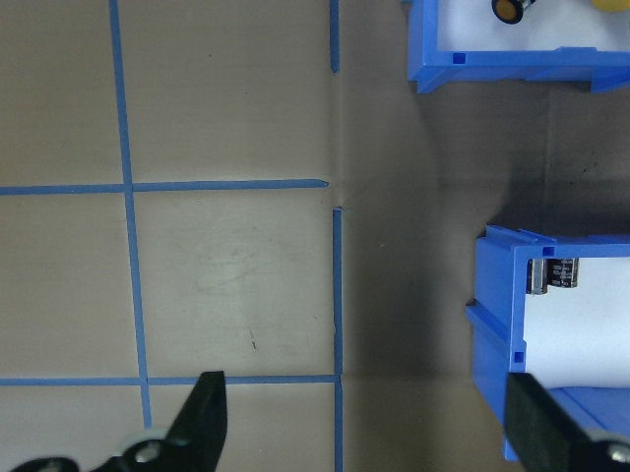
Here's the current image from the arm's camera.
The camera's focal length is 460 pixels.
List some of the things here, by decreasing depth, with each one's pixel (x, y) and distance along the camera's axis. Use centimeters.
blue plastic bin: [496, 315]; 46.7 cm
blue plastic bin: [428, 66]; 36.8 cm

